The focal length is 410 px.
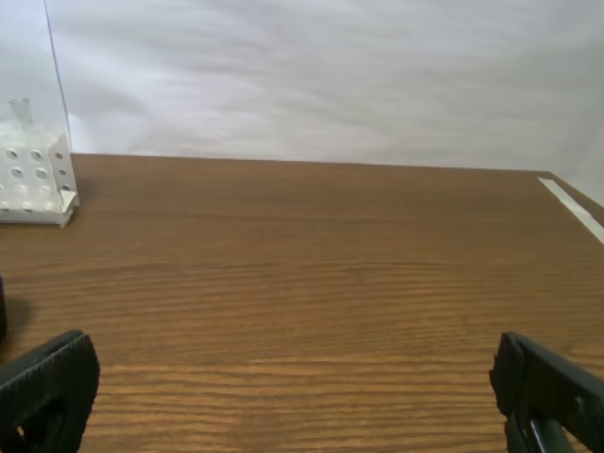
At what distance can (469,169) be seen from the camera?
699 mm

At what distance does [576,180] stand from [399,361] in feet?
1.979

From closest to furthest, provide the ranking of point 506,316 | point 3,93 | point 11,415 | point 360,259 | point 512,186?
1. point 11,415
2. point 506,316
3. point 360,259
4. point 3,93
5. point 512,186

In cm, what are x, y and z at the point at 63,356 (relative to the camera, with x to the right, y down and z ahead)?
(-5.1, 2.8, 8.6)

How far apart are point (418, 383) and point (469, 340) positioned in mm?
75

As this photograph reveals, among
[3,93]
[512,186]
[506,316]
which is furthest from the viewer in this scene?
[512,186]

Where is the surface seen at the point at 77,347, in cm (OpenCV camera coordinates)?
(-5.1, 2.8, 9.1)

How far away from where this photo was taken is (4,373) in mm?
76

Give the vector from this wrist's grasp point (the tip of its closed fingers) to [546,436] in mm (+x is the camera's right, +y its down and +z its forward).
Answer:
(51, 11, -15)

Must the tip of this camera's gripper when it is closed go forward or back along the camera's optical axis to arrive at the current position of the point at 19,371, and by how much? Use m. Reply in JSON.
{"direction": "back", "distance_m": 0.023}

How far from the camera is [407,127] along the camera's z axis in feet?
2.089

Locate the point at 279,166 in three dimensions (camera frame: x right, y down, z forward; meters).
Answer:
(-0.033, -0.090, 0.621)

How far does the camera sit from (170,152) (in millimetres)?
601

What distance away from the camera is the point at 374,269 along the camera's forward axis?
1.406ft

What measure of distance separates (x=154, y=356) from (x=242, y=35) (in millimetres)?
414

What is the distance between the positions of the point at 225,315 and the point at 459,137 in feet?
1.614

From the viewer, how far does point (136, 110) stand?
56.1cm

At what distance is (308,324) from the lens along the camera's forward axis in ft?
1.155

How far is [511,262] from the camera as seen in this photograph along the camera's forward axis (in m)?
0.470

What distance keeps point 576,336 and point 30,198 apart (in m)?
0.548

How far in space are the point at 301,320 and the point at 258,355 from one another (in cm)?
5.4

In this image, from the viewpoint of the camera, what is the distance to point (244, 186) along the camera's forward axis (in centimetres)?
55.3

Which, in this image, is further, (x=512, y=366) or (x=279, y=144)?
(x=279, y=144)

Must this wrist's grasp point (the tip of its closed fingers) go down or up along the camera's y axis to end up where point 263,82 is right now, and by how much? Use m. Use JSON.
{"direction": "up", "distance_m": 0.230}

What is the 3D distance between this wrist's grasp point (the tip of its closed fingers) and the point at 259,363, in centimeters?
22.6

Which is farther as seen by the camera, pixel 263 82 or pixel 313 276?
pixel 263 82
